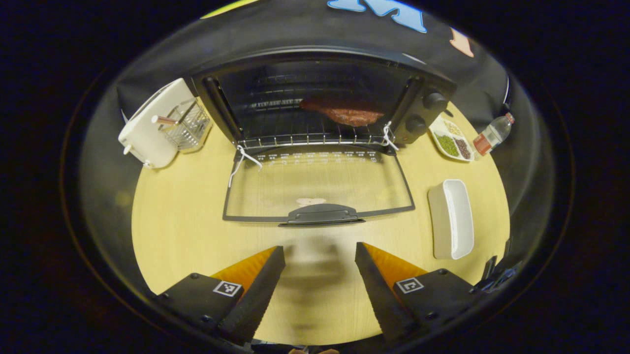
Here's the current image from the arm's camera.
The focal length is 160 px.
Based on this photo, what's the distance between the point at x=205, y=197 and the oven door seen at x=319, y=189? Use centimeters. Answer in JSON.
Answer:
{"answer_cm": 21.3}
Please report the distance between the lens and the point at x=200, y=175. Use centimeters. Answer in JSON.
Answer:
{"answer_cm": 26.8}
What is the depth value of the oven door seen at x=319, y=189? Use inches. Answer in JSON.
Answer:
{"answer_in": 9.8}
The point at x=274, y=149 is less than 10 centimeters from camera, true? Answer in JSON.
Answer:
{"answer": false}
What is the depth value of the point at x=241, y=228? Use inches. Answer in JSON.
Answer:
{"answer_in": 8.6}
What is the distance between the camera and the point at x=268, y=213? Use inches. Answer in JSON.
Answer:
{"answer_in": 8.9}
